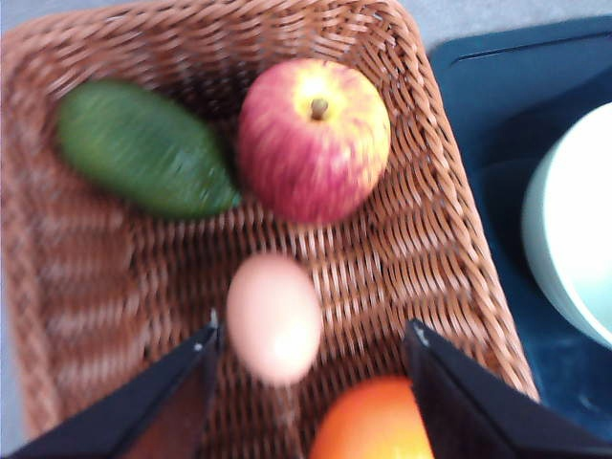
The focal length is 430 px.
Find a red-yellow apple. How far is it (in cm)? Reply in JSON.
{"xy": [314, 139], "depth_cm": 17.6}
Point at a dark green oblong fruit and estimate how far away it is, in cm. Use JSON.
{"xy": [143, 149], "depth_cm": 18.3}
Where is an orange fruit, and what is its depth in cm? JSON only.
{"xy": [374, 426], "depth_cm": 17.7}
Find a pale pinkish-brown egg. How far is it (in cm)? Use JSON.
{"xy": [275, 317], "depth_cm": 19.4}
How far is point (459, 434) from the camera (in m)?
0.090
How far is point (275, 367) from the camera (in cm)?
19.5
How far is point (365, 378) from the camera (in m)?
0.232
